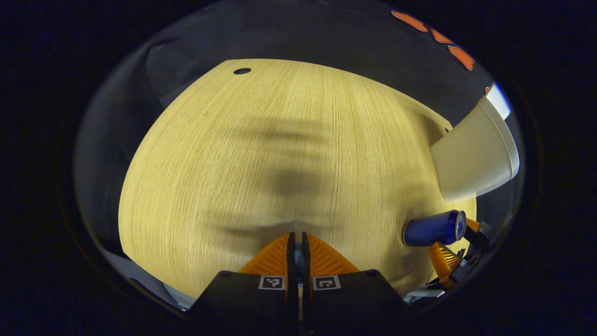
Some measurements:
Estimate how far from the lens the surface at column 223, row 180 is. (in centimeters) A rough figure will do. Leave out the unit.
17
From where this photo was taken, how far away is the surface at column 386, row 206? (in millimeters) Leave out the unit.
173
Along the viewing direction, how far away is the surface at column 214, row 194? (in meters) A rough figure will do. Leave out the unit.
0.16
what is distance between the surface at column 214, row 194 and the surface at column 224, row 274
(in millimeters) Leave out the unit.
124
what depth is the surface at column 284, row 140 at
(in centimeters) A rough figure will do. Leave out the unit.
20
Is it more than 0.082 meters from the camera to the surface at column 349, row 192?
yes
